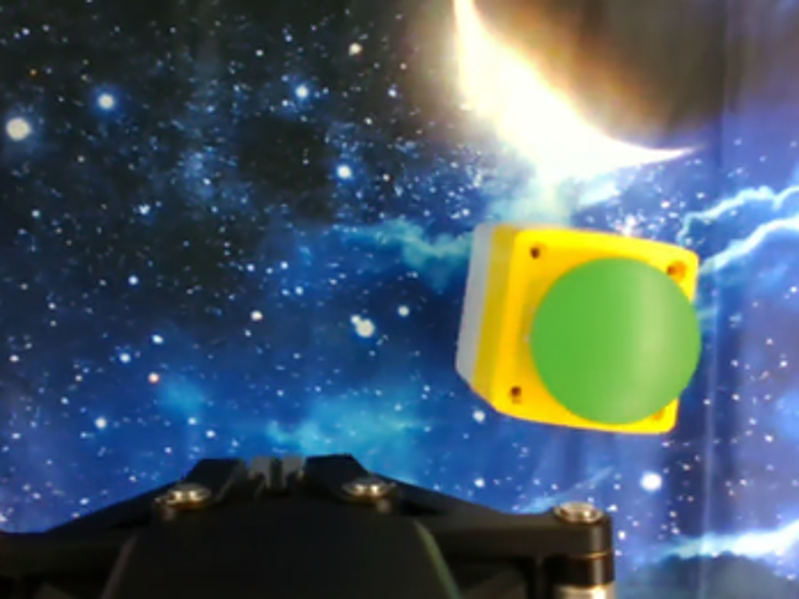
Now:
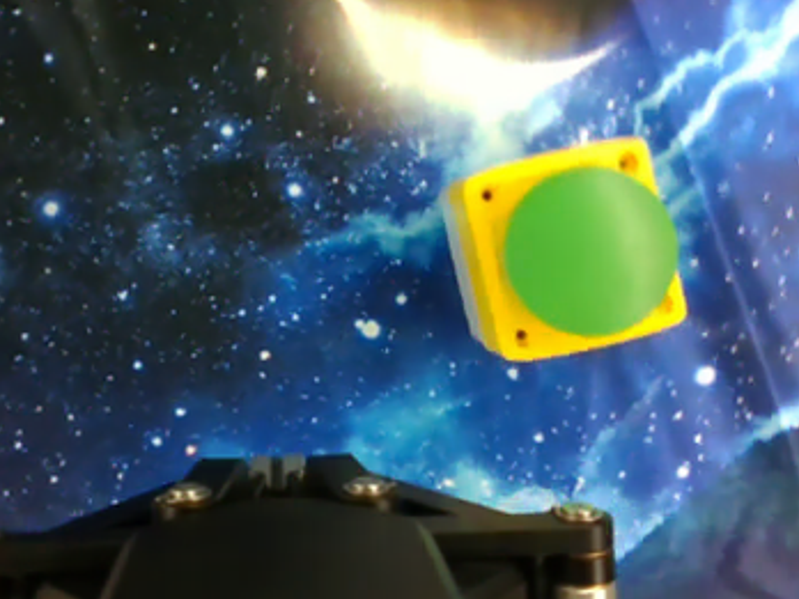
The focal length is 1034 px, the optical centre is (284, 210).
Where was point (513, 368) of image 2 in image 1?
[483, 412]
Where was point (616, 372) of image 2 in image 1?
[572, 449]
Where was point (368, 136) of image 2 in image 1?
[431, 147]
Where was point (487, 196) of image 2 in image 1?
[535, 252]
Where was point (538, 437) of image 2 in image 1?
[479, 481]
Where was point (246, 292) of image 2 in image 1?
[261, 250]
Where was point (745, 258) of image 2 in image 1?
[728, 388]
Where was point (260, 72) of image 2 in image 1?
[354, 48]
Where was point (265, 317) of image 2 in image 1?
[270, 280]
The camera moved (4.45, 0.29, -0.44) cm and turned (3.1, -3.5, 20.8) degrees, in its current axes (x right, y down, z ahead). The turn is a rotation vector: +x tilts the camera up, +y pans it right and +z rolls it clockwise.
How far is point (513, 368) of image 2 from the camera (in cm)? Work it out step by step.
Same point in image 1: (483, 412)
Lens distortion: small
Corrected for the turn = (483, 412) rotated by (-3.1, 3.5, -20.8) degrees = (621, 375)
Shift in x = 621 - 513 = 108 px
Pixels from centre = 621 - 284 = 337 px
Depth = (focal length * move right - pixels from centre * move ahead) / shift = (1034 * 4.45 - 337 * (-0.44)) / 108 = (4601.3 - (-148.28)) / 108 = 4749.58 / 108 = 44.0 cm
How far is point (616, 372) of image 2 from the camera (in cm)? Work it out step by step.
Same point in image 1: (572, 449)
Lens distortion: small
Corrected for the turn = (572, 449) rotated by (-3.1, 3.5, -20.8) degrees = (723, 379)
Shift in x = 723 - 616 = 107 px
Pixels from centre = 723 - 284 = 439 px
Depth = (focal length * move right - pixels from centre * move ahead) / shift = (1034 * 4.45 - 439 * (-0.44)) / 107 = (4601.3 - (-193.16)) / 107 = 4794.46 / 107 = 44.8 cm
